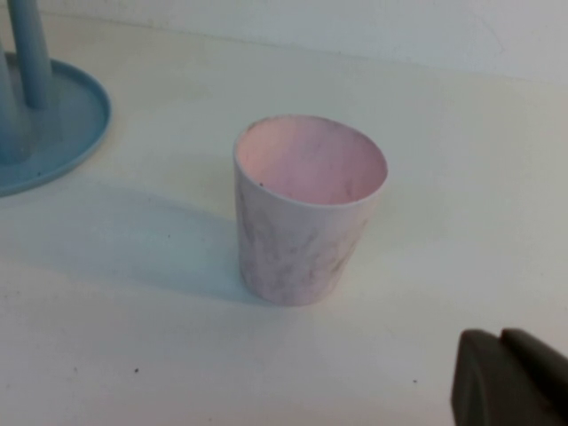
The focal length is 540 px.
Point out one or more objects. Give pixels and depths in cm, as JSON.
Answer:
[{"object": "pink cup", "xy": [306, 209], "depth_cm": 24.2}]

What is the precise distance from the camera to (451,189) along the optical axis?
0.413 meters

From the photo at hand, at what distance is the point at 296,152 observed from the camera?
0.993 ft

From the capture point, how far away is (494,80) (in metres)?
0.579

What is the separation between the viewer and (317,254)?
270 millimetres

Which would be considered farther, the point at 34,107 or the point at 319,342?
the point at 34,107

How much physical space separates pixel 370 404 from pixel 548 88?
46.6 centimetres

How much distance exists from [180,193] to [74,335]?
129mm

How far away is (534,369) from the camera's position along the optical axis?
0.096m

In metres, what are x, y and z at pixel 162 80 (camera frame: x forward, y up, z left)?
(0.485, 0.130, 0.107)

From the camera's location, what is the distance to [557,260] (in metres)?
0.366

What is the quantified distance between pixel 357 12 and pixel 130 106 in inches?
10.06

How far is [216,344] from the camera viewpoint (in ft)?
0.907

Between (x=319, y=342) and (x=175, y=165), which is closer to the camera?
(x=319, y=342)

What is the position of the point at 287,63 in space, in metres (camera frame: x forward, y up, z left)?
(0.546, 0.163, -0.005)

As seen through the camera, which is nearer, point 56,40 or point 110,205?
point 110,205

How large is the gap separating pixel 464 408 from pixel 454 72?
1.751 ft

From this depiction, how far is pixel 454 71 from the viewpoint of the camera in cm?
58.3
